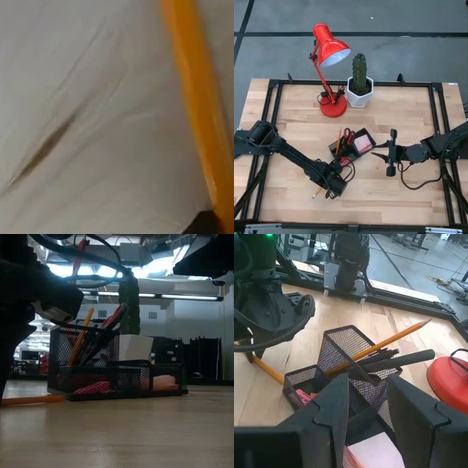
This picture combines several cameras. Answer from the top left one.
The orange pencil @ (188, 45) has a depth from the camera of 0.09 m.
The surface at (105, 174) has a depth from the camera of 0.10 m.
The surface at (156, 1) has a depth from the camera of 0.09 m.
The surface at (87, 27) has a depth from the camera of 0.09 m.
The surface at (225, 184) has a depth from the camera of 0.09 m.
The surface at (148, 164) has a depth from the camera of 0.10 m.
